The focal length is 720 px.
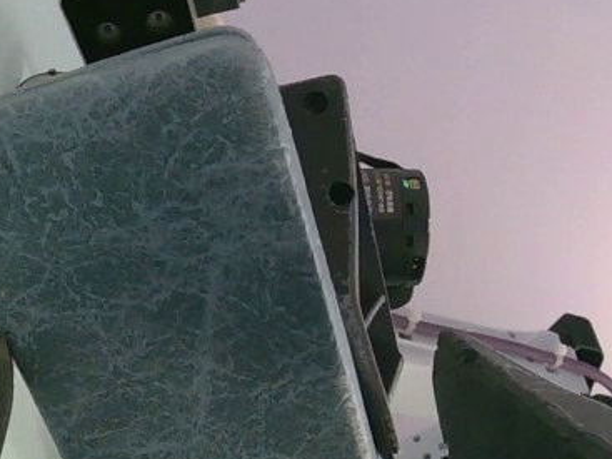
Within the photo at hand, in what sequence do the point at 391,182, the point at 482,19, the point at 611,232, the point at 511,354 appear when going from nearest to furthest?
the point at 391,182 → the point at 511,354 → the point at 482,19 → the point at 611,232

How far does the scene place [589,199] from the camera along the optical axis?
2.722 feet

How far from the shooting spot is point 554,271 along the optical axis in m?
0.850

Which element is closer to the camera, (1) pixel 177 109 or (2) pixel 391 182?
(1) pixel 177 109

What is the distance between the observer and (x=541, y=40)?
789 mm

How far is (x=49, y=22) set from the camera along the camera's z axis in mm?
657

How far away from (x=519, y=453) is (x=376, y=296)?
14.4 centimetres

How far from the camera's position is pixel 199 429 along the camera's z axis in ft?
0.469

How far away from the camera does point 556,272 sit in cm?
85.1

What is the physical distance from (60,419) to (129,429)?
0.014 m

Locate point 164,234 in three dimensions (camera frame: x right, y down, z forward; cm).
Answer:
(-2.6, 0.1, 12.9)

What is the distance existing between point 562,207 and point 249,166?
766mm

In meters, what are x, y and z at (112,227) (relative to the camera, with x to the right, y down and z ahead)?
(-0.035, 0.000, 0.127)

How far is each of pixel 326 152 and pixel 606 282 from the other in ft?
2.328

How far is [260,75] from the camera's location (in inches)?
4.74

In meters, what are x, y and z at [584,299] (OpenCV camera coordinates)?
(0.318, 0.082, 0.858)

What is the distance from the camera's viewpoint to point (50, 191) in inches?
4.82

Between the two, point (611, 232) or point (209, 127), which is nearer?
point (209, 127)

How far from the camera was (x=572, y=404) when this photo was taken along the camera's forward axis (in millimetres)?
104

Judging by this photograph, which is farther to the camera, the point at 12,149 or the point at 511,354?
the point at 511,354

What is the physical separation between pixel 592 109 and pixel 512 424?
76.4cm

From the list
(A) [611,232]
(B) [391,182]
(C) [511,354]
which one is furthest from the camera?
(A) [611,232]

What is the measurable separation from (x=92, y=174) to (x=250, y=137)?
0.028 metres
